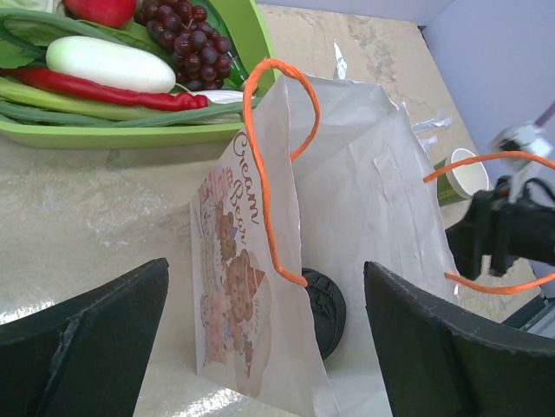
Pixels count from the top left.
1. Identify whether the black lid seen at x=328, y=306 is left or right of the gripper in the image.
right
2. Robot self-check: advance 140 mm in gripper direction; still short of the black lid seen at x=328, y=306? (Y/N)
N.
